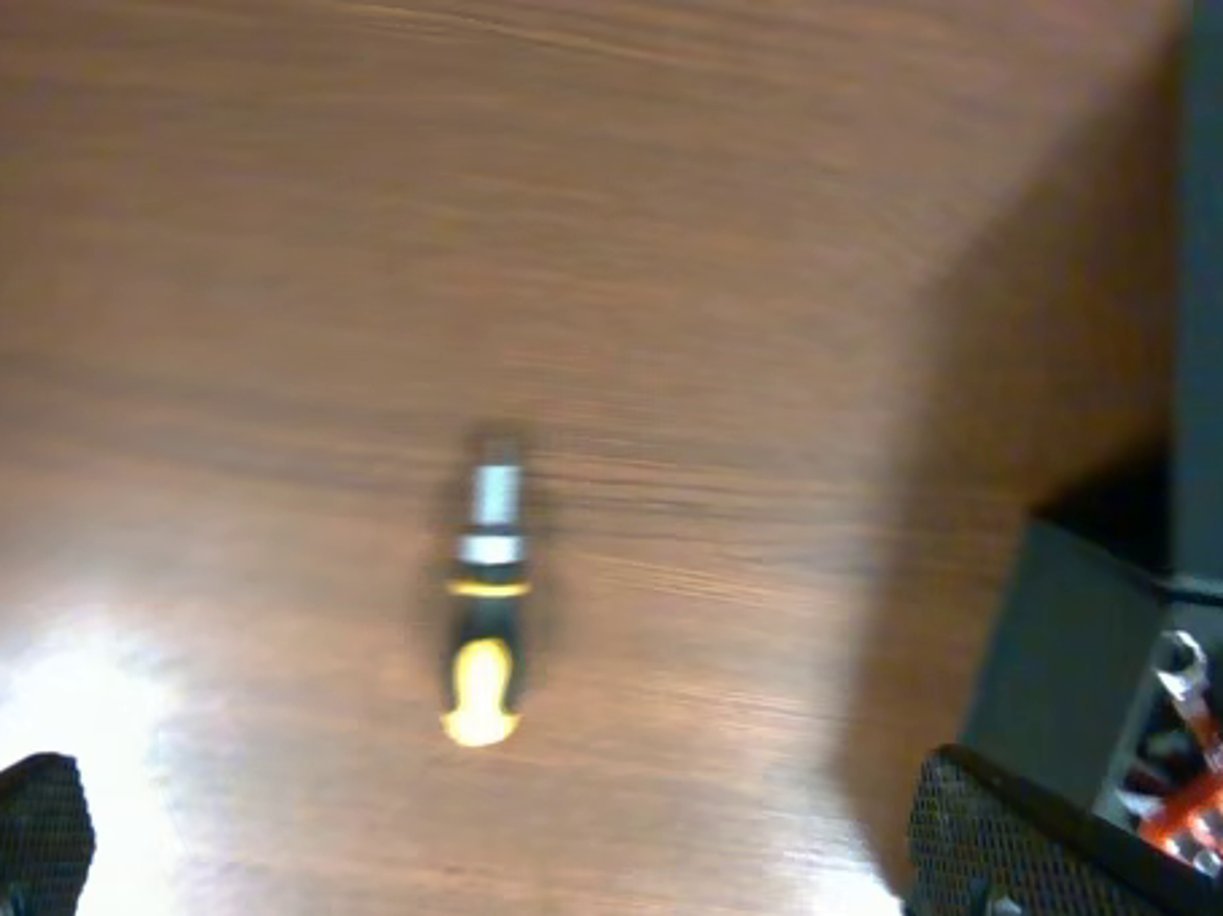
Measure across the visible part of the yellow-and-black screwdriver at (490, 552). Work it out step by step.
True size: about 12.0 cm
Edge pixels: (479, 745), (497, 439)
Apparent size = sqrt((497 - 479)^2 + (745 - 439)^2) = 307 px
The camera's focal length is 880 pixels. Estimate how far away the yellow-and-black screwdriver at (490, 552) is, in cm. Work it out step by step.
Depth = focal length * true size / apparent size = 880 * 12.0 / 307 = 34.4 cm
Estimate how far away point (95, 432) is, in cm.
34.9
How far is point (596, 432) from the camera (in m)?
0.334
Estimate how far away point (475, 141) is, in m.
0.312
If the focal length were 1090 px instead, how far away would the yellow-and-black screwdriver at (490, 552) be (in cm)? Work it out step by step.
Depth = focal length * true size / apparent size = 1090 * 12.0 / 307 = 42.6 cm
